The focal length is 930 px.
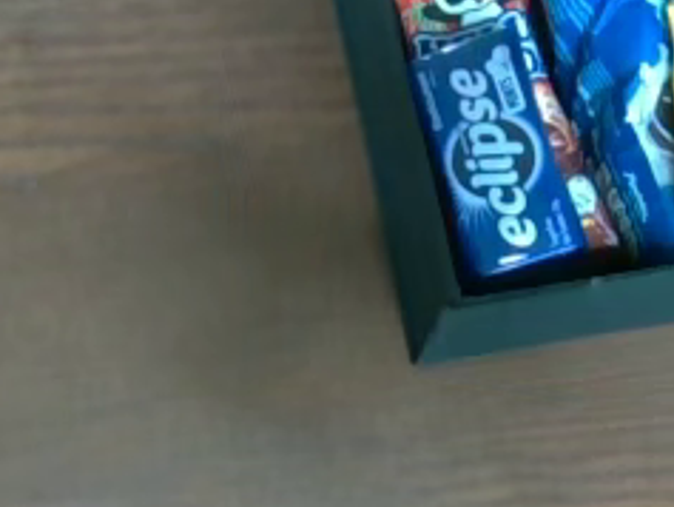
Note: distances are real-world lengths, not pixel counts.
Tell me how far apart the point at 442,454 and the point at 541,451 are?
37mm

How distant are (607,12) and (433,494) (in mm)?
181

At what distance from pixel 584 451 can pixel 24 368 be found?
0.218 metres

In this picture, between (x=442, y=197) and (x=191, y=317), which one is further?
(x=191, y=317)

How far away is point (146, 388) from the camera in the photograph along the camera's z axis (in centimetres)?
35.3

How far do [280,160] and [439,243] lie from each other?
0.115 m

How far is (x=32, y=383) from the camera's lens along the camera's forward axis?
0.352 m

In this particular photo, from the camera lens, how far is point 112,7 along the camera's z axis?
1.342 feet

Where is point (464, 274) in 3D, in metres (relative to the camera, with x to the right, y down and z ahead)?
(0.041, 0.008, 0.309)

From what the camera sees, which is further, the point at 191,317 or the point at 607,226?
the point at 191,317

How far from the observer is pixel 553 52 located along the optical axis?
36.5 centimetres

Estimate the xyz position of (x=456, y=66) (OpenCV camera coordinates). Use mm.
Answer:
(38, -60, 317)

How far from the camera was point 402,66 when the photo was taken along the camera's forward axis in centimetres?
31.6

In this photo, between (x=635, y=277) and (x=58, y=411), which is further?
(x=58, y=411)

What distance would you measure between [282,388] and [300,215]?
0.072m

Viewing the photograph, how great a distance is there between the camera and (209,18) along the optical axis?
1.341 ft

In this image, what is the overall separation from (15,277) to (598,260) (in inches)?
8.76

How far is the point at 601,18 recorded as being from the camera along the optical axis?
343 millimetres

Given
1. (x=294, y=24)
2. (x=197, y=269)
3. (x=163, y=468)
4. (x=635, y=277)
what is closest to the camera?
(x=635, y=277)

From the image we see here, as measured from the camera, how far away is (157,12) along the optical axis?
16.11 inches

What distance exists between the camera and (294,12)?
1.348 feet

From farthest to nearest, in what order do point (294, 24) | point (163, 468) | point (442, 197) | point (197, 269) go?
1. point (294, 24)
2. point (197, 269)
3. point (163, 468)
4. point (442, 197)

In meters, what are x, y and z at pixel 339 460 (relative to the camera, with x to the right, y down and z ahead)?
(0.001, 0.078, 0.347)
